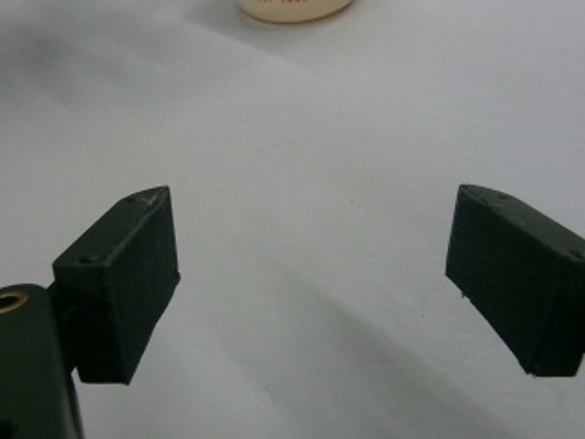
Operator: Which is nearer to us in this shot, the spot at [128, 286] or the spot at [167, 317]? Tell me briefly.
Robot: The spot at [128, 286] is closer.
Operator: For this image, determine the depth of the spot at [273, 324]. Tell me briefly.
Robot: Around 14.9 cm.
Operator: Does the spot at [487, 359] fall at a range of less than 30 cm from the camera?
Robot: Yes.
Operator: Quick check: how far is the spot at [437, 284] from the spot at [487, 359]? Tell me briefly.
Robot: Around 3.0 cm, point to point.
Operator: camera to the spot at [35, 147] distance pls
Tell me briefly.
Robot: Roughly 23.2 cm from the viewpoint.
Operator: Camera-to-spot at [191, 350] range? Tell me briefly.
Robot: The depth is 14.6 cm.
